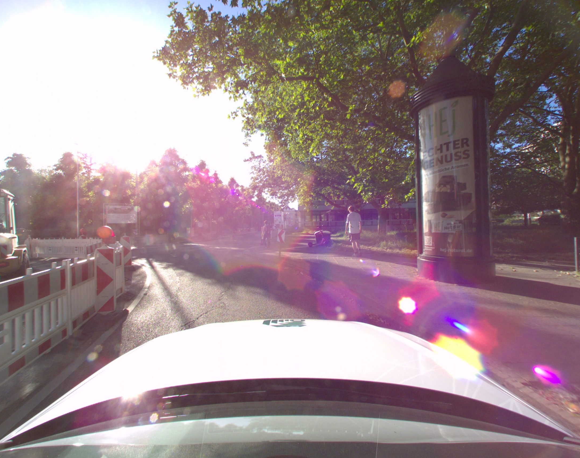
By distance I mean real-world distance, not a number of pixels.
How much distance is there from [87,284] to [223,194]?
3686cm

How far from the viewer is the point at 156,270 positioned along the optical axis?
28.8 ft

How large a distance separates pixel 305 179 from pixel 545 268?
12.3 meters

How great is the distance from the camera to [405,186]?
738 centimetres

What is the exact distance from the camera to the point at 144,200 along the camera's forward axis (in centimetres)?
2340

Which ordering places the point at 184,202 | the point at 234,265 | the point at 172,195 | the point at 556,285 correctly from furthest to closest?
the point at 184,202
the point at 172,195
the point at 234,265
the point at 556,285

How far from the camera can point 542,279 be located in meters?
6.02

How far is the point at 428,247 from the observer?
6.17 m

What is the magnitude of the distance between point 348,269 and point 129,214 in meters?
22.3

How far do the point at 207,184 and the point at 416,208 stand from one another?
3078 centimetres

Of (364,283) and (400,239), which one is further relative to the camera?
(400,239)

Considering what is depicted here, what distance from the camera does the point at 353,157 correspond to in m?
9.21

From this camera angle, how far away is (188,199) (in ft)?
84.9

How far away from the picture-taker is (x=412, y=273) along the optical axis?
6.75 m

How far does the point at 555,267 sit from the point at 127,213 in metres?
26.8

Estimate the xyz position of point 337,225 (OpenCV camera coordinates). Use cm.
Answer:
(823, -66, 4558)

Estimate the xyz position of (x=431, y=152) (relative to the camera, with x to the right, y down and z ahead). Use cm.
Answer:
(323, -173, 603)

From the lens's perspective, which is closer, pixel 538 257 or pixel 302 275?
pixel 302 275

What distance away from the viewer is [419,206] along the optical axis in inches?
254

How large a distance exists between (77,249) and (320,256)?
11532mm

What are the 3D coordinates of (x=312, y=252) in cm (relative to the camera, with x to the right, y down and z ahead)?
(99, 104, 1201)

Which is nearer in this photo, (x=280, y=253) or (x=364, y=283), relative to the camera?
(x=364, y=283)

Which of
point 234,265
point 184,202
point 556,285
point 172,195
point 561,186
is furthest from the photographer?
point 184,202
